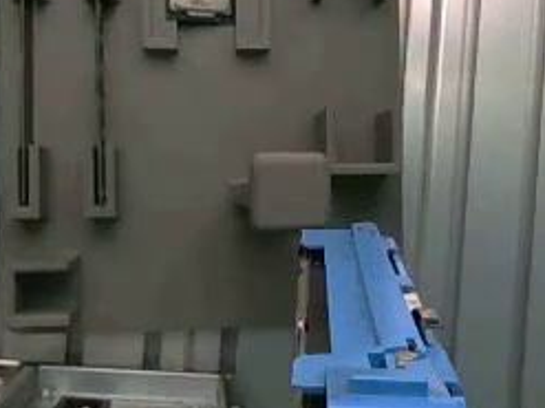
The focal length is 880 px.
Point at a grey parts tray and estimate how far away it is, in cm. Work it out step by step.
Position in the image: (204, 82)
Opposite edges: (0, 134), (400, 138)
Size in pixels = sqrt((400 - 0)**2 + (138 - 134)**2) = 400 px
True size ~ 20.0 cm
Distance from the camera = focal length * true size / size in pixels = 880 * 20.0 / 400 = 44.0 cm
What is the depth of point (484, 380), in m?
0.481
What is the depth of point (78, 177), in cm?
44.0
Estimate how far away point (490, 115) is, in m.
0.484
